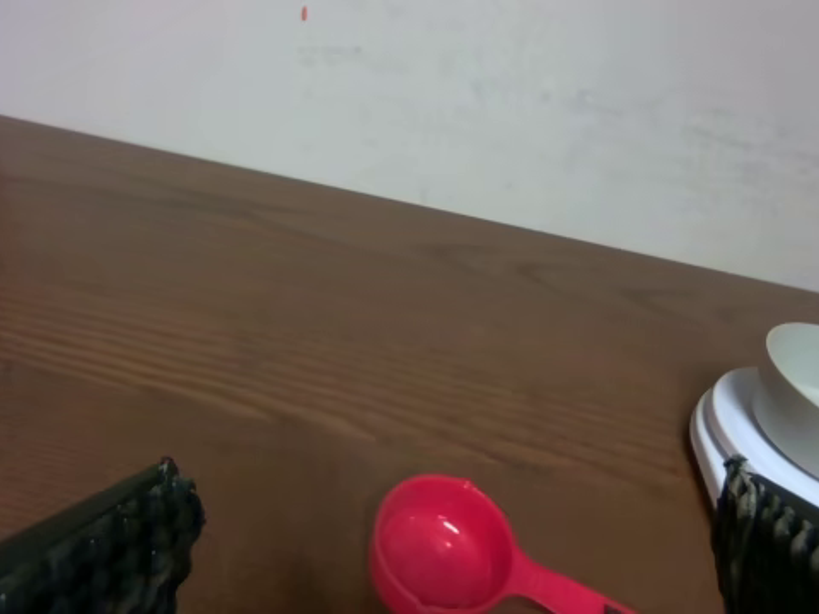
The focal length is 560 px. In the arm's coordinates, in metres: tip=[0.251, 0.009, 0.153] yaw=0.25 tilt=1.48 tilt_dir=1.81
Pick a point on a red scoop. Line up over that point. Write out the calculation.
Red scoop: pixel (444, 550)
Going straight down, the gripper lands: below the image
Error right in the image ≈ 0.023 m
Error up in the image ≈ 0.101 m
Image right, in the arm's axes = (cos(yaw), sin(yaw)) = (cos(0.25), sin(0.25)) = (0.969, 0.247)
Image up, in the arm's axes = (-sin(yaw), cos(yaw)) = (-0.247, 0.969)
Move = error right × image right + error up × image up = 0.023 × (0.969, 0.247) + 0.101 × (-0.247, 0.969) = (-0.003, 0.104) m
New position = tip + move = (0.251, 0.009) + (-0.003, 0.104) = (0.248, 0.113) m
Length of the move = √((-0.003)² + 0.104²) = 0.104 m
Already lined up (within 0.02 m)? 0.104 ≥ 0.02, so no
